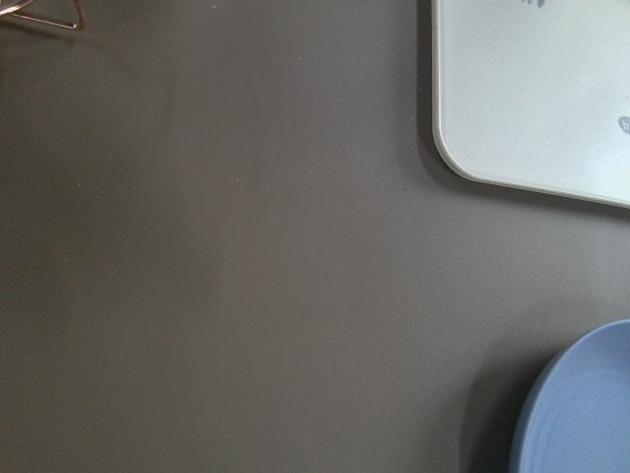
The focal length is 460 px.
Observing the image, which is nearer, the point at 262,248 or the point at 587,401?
the point at 262,248

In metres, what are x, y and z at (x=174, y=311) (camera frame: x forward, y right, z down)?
(0.247, -0.076, 0.039)

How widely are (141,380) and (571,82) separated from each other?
393 millimetres

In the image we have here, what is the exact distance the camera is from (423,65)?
0.334 m

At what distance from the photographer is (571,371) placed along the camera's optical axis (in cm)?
31.5

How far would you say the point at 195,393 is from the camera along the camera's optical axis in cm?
24.2

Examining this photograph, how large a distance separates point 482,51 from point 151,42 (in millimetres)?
243

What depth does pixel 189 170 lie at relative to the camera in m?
0.263

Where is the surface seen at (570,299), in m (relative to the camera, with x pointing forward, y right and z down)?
(0.339, 0.189, 0.044)

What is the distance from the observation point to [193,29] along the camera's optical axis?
0.921 ft

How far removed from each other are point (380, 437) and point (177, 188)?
187mm

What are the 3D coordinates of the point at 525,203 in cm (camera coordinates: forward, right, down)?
(34.2, 15.7, -2.7)

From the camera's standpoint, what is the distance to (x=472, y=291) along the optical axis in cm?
31.3

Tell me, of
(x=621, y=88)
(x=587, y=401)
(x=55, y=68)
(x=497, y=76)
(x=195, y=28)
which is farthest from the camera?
(x=621, y=88)

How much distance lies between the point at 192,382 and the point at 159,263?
66 mm

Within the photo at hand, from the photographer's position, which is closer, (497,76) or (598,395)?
(598,395)

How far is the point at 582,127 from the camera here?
374 millimetres

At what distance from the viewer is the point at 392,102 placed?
319 millimetres

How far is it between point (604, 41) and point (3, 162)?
1.546 feet

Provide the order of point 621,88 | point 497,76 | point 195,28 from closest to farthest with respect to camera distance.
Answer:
point 195,28
point 497,76
point 621,88

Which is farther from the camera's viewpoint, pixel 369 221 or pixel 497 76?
pixel 497 76

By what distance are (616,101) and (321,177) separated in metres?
0.290

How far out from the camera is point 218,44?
284 mm
